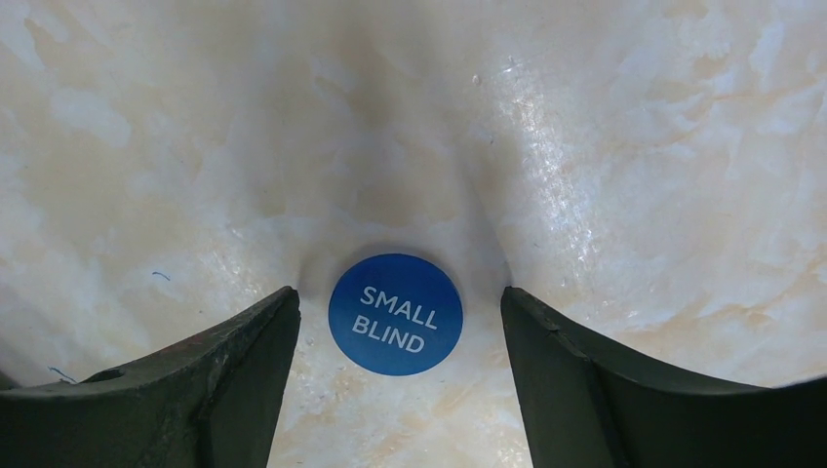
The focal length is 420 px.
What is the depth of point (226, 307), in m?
0.157
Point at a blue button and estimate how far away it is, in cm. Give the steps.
Pixel: (394, 317)
Edge pixels: (329, 314), (461, 314)
Apparent span = 461 - 329 = 132 px
True span ≈ 4.8 cm
Distance from the camera = focal length × true span / apparent span = 420 × 4.8 / 132 = 15.3 cm
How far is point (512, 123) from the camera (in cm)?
13.3
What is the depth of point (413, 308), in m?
0.151
